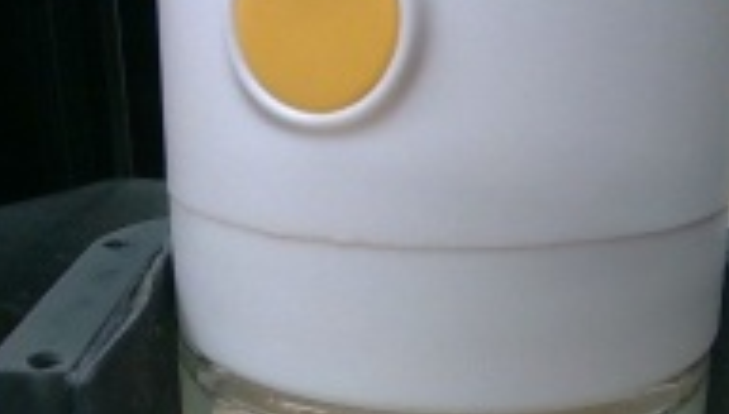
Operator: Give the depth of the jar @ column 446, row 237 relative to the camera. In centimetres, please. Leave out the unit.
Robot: 6.9
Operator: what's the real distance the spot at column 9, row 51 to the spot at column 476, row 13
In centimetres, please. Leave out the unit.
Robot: 152.4
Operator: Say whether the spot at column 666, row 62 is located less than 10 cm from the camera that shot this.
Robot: yes
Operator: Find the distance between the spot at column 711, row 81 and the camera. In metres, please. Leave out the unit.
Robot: 0.075
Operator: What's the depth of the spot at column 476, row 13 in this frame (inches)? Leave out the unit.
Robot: 2.5
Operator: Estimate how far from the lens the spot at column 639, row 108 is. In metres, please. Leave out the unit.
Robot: 0.070
